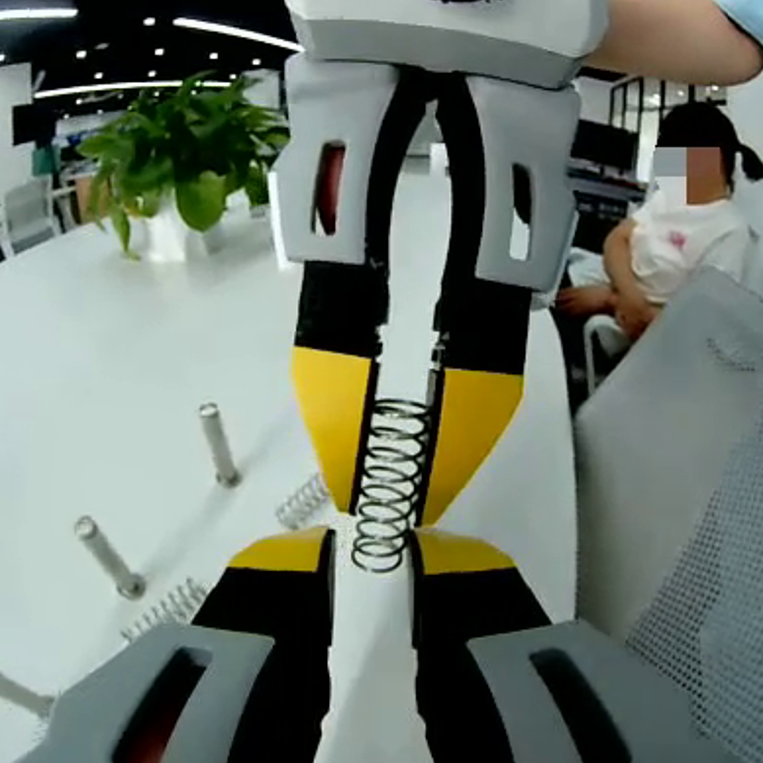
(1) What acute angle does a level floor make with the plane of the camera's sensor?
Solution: around 55°
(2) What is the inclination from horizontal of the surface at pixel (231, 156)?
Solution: around 73°
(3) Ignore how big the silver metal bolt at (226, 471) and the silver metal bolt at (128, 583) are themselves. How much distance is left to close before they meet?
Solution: around 3.2 in
